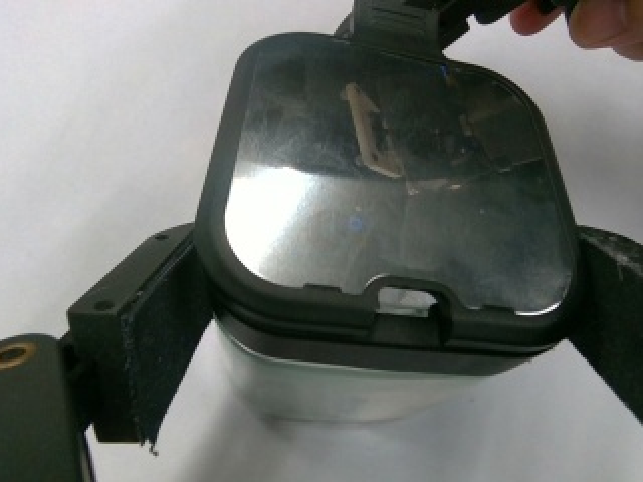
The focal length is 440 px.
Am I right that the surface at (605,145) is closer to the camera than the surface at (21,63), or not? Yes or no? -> no
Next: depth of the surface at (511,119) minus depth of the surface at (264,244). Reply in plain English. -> The surface at (511,119) sits 23 millimetres further back.
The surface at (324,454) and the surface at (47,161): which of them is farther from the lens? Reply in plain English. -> Probably the surface at (47,161).
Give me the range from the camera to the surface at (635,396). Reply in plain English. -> Estimated at 75 millimetres.
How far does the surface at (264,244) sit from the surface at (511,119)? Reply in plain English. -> Around 65 millimetres.
